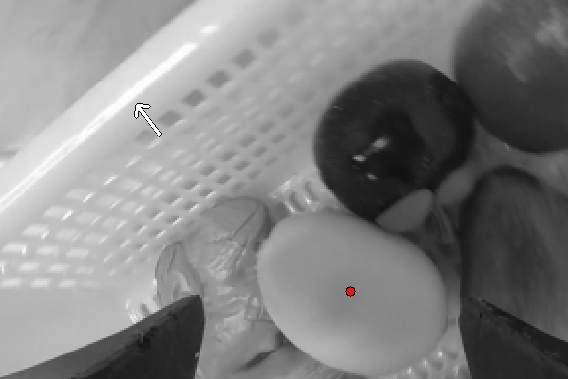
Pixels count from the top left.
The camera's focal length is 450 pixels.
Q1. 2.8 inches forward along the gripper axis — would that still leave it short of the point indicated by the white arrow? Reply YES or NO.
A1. NO

